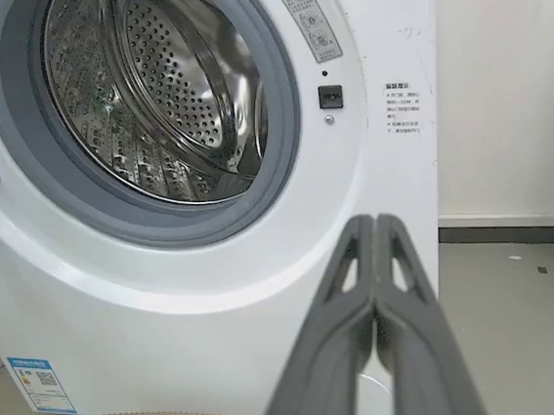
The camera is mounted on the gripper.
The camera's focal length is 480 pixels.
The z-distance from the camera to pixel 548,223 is 36.3 in.
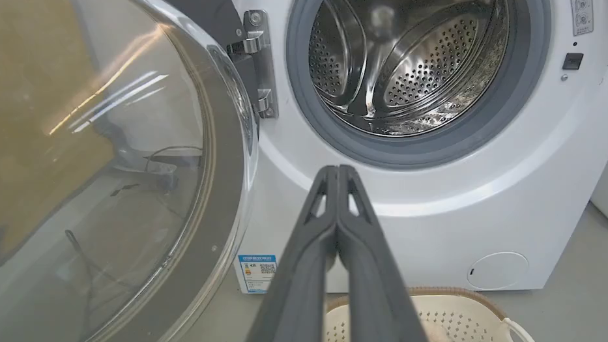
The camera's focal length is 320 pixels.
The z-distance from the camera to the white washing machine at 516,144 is 17.1 in.
